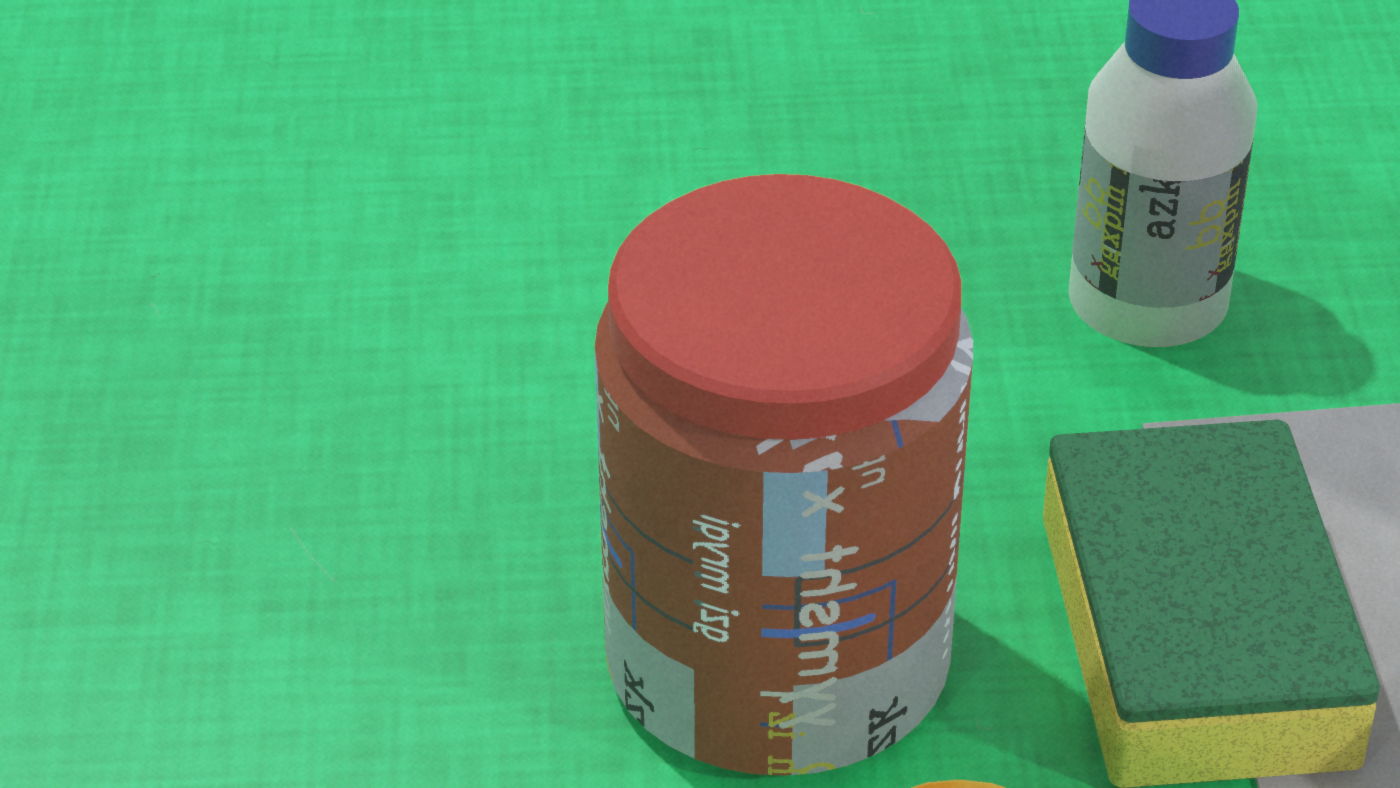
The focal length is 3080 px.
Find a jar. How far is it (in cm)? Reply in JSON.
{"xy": [781, 471], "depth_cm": 69.3}
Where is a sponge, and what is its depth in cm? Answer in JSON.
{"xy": [1206, 604], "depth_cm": 76.9}
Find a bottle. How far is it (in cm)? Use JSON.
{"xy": [1163, 176], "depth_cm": 84.9}
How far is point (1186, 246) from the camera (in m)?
0.866
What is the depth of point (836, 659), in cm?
73.7
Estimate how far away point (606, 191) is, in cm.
94.5
